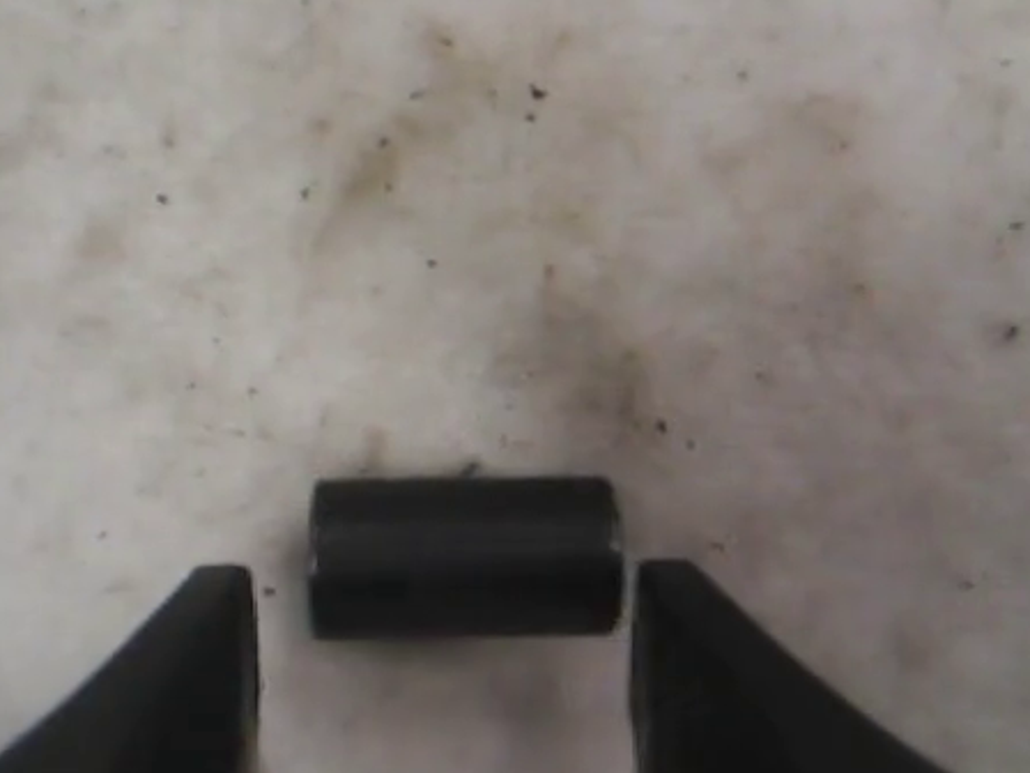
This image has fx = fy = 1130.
<question>I'm curious how wide the black sleeve seen at (463, 557) is.</question>
<answer>Approximately 1.7 cm</answer>
<question>Determine the length of the black sleeve seen at (463, 557).</question>
<answer>Approximately 3.4 cm</answer>
<question>Tell me how far into the scene the black sleeve seen at (463, 557) sits, measured from the camera.</question>
<answer>Approximately 12.2 cm</answer>
